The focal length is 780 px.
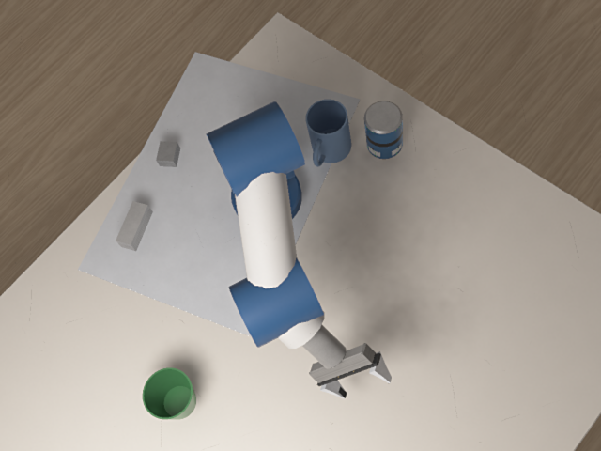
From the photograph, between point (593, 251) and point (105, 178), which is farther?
point (105, 178)

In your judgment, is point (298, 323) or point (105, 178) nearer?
point (298, 323)

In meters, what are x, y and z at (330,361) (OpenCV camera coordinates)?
(0.048, 0.219, 1.262)

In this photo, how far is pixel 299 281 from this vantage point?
1.19 metres

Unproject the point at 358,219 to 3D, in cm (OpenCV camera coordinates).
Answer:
(11.4, -1.2, 154.6)

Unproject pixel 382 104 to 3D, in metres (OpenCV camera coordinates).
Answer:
(0.160, -0.234, 1.516)

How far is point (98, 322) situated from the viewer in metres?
1.53

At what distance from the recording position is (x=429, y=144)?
1592 millimetres

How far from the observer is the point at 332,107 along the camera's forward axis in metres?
1.55

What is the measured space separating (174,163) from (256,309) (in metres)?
0.55

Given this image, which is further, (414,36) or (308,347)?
(414,36)

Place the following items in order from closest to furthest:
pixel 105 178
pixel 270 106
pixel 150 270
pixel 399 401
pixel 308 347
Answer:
pixel 270 106 → pixel 308 347 → pixel 399 401 → pixel 150 270 → pixel 105 178

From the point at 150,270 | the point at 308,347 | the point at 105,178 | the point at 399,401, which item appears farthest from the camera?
the point at 105,178

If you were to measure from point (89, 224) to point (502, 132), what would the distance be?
1.24 metres

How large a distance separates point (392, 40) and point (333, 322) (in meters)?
1.25

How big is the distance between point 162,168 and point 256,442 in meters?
0.60

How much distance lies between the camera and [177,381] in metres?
1.44

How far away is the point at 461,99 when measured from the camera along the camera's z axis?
232.5cm

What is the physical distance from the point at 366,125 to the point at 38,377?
31.32 inches

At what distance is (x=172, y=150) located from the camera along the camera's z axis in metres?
1.63

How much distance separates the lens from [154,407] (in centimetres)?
139.9

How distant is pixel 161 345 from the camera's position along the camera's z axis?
1.50 meters

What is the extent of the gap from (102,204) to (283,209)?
59.4 cm
